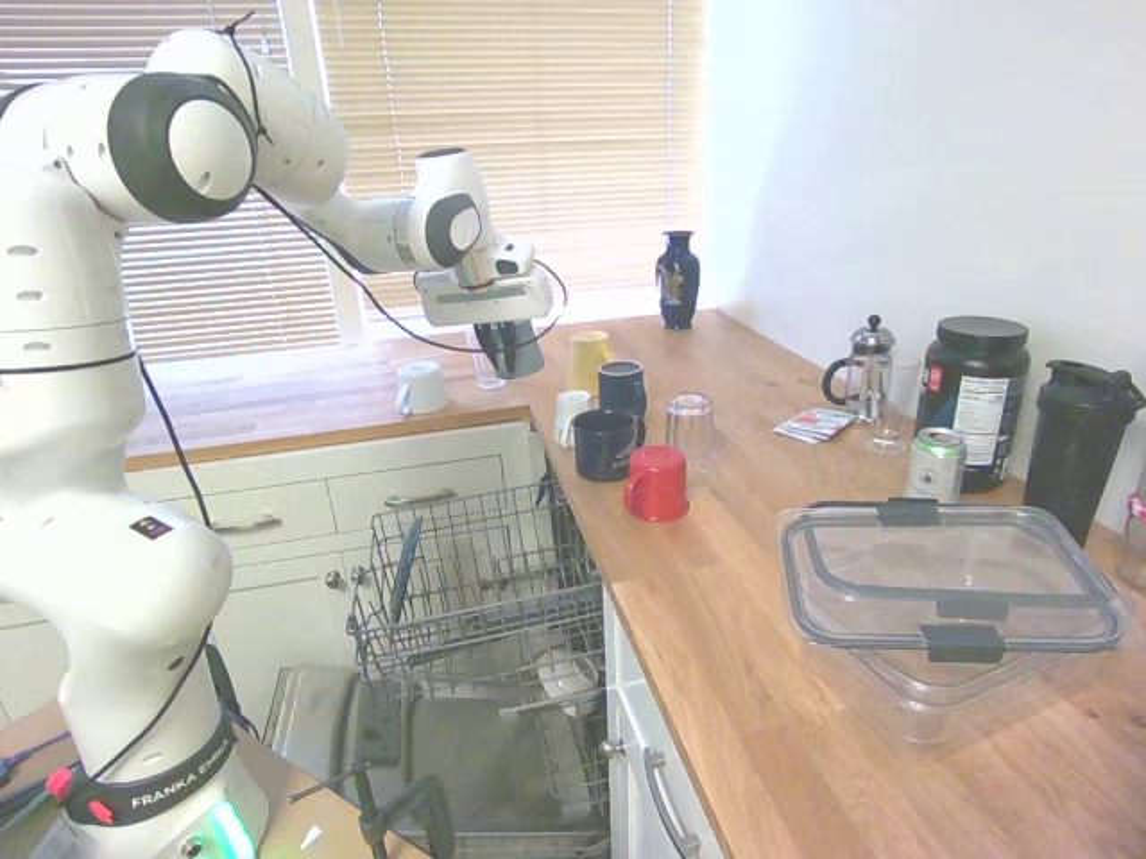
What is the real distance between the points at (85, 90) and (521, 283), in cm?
57.3
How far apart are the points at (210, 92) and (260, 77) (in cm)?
10.9
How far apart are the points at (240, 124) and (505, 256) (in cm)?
47.4
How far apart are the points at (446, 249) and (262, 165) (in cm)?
26.7
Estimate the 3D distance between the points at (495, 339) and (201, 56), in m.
0.581
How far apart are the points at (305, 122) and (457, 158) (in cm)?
28.5
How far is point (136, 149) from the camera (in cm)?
47.8
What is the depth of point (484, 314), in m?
1.047
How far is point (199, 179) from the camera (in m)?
0.503
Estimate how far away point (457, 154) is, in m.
0.902
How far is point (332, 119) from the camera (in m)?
0.675
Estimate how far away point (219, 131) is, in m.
0.505
